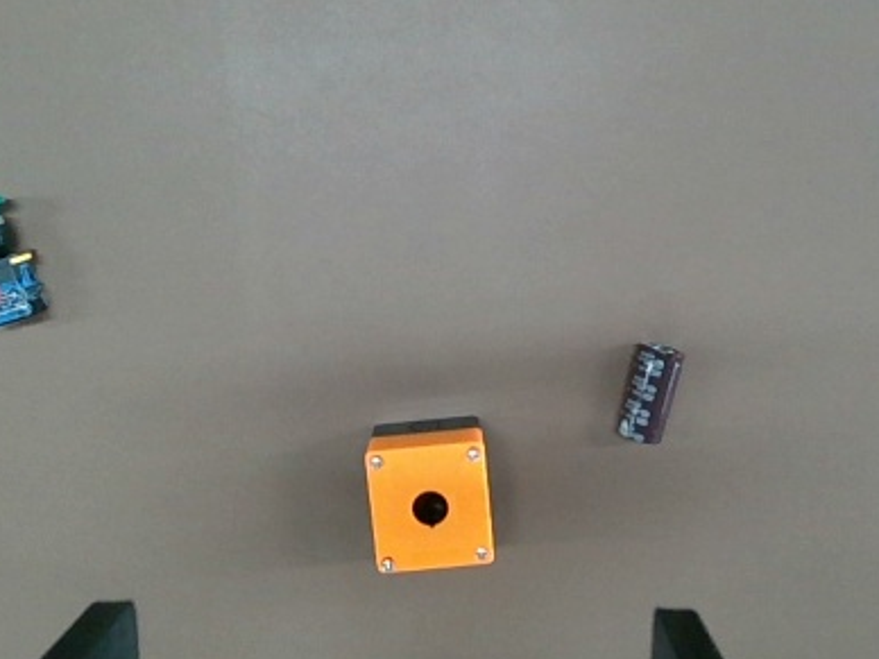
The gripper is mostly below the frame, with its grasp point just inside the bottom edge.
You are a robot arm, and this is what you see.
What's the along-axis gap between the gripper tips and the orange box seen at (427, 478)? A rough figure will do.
Roughly 14in.

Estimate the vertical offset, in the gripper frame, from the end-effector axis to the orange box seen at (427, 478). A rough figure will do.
3in down.

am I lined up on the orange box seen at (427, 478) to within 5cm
no

